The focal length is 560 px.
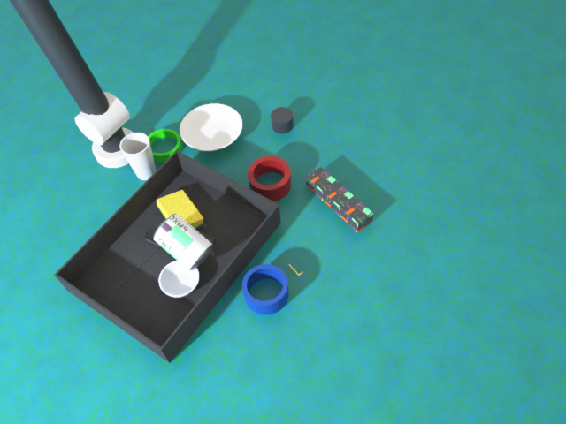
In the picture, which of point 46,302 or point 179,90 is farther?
point 179,90

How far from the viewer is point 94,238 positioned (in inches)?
48.29

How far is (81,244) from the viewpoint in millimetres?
1303

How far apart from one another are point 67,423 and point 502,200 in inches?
41.42

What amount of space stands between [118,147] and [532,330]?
103.7 centimetres

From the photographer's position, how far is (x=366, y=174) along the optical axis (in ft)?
4.510

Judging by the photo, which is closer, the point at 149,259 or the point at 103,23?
the point at 149,259

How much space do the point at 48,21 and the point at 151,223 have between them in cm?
48.4

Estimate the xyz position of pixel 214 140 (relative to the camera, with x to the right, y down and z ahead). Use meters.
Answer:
(-0.178, -0.185, 1.456)

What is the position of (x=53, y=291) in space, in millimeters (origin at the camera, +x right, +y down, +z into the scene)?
(-507, 175, 1238)

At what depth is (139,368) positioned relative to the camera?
112.9cm

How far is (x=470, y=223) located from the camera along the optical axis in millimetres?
1280

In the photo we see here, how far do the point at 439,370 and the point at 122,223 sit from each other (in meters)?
0.760

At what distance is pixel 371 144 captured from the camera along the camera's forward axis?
1.427 meters

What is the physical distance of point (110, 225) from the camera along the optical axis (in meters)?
1.258

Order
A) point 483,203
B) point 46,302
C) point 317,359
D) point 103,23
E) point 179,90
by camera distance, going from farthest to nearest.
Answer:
point 103,23 → point 179,90 → point 483,203 → point 46,302 → point 317,359

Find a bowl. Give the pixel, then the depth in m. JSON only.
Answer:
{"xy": [210, 127], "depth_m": 1.483}

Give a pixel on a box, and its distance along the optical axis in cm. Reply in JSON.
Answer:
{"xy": [339, 199], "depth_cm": 129.0}

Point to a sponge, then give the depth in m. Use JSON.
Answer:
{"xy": [181, 208], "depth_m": 1.302}

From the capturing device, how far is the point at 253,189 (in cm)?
133.0
